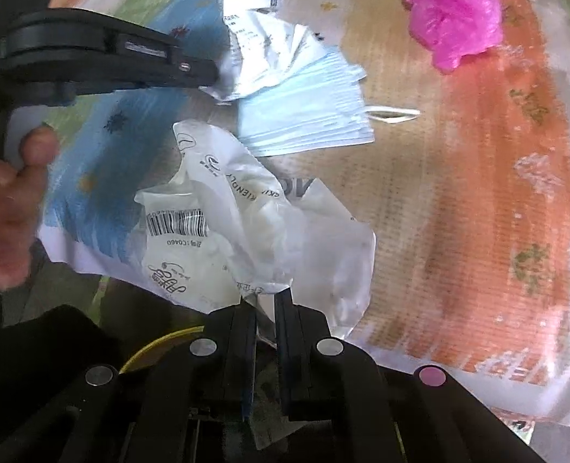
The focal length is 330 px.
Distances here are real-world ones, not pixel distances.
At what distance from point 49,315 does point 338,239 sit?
1.342 ft

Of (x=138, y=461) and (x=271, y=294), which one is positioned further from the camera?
(x=271, y=294)

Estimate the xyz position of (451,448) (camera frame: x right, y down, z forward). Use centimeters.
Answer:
(3.2, 4.2, 4.8)

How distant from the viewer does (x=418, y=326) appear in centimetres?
18.4

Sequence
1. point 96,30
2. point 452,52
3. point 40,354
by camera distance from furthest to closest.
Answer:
1. point 40,354
2. point 452,52
3. point 96,30

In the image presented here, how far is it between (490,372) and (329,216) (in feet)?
0.52

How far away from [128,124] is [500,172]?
29.4 centimetres

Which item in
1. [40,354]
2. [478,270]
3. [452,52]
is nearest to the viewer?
[478,270]

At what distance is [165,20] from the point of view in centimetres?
30.2

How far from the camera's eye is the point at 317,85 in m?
0.20

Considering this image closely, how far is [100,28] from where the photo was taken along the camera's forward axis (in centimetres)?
8.7

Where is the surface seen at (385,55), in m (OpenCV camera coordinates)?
(0.085, -0.142, 0.237)

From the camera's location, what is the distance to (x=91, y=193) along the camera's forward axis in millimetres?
240

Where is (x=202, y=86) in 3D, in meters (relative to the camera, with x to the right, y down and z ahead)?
(-0.053, -0.094, 0.198)

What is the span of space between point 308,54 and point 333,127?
52 mm

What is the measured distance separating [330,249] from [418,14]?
0.23 m

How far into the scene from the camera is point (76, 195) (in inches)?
9.62

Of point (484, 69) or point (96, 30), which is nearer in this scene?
point (96, 30)

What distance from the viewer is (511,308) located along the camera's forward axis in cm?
17.0

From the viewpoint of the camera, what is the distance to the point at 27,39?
6.9cm

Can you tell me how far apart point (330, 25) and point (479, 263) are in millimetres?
232

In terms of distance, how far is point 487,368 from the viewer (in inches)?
6.95
